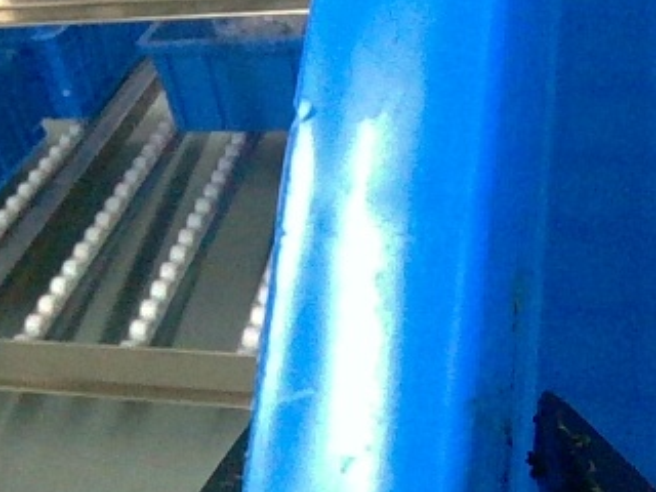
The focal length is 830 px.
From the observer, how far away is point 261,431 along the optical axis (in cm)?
7.0

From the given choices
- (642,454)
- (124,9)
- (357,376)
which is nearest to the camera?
(357,376)

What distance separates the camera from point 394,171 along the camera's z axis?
69mm

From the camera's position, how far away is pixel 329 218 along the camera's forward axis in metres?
0.070

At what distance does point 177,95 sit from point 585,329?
117.2 centimetres

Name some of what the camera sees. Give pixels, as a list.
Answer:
- roller shelf [117,232]

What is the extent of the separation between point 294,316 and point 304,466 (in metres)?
0.012

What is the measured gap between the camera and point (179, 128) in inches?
52.64

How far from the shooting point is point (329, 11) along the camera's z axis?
2.89 inches

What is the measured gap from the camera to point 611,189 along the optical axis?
0.226 m

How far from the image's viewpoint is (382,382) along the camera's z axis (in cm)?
6.8

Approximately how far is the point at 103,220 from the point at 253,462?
3.860 ft

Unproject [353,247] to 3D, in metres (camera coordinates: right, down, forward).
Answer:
(0.002, 0.000, 0.069)

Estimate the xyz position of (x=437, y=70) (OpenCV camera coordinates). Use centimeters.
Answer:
(0.9, -1.5, 7.0)

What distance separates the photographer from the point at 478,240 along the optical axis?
6.9 cm

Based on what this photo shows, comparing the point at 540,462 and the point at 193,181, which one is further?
the point at 193,181

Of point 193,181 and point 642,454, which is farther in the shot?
point 193,181
